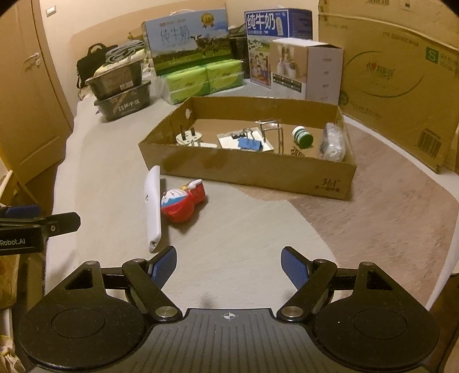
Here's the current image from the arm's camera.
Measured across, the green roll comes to 0.05 m.
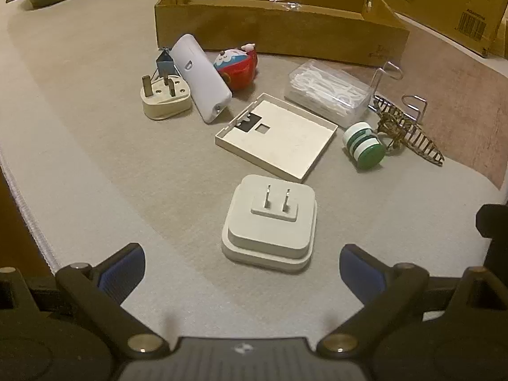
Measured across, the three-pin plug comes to 0.05 m.
